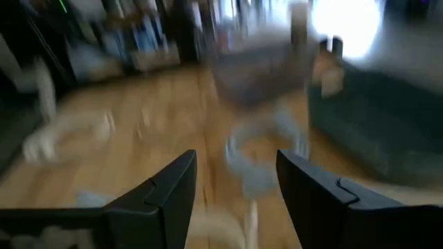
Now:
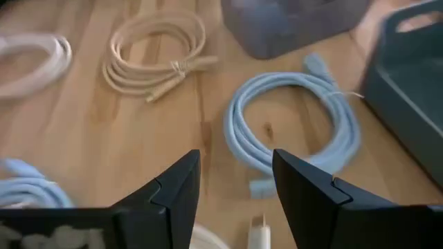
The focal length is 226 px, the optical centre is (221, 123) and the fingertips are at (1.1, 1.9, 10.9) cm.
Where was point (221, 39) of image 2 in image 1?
[217, 108]
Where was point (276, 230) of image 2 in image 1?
[266, 222]
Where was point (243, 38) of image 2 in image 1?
[230, 101]
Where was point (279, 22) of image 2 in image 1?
[253, 89]
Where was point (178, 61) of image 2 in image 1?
[189, 121]
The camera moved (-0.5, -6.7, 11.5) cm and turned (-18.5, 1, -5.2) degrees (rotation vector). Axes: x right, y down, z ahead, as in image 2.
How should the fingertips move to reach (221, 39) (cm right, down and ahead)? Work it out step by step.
In image 1: (217, 108)
Lens distortion: small, but the shift is too small to rely on once the turn is undone
Depth ≈ 32.3 cm
Right of the camera = (x - centre x) · depth / focal length = (221 - 221) · 32.3 / 226 = 0.0 cm
Down from the camera = (y - centre y) · depth / focal length = (39 - 123) · 32.3 / 226 = -12.0 cm
Offset = (right, down, depth) - fingertips = (0.0, -12.0, 32.3) - (1.1, 1.9, 10.9) = (-1.1, -13.9, 21.4) cm
Is that point where the fingertips would close? no
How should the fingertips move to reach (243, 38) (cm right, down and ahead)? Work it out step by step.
In image 1: (230, 101)
Lens distortion: small, but the shift is too small to rely on once the turn is undone
Depth ≈ 29.4 cm
Right of the camera = (x - centre x) · depth / focal length = (243 - 221) · 29.4 / 226 = 2.9 cm
Down from the camera = (y - centre y) · depth / focal length = (38 - 123) · 29.4 / 226 = -11.1 cm
Offset = (right, down, depth) - fingertips = (2.9, -11.1, 29.4) - (1.1, 1.9, 10.9) = (1.8, -13.0, 18.5) cm
Is that point where the fingertips would close? no
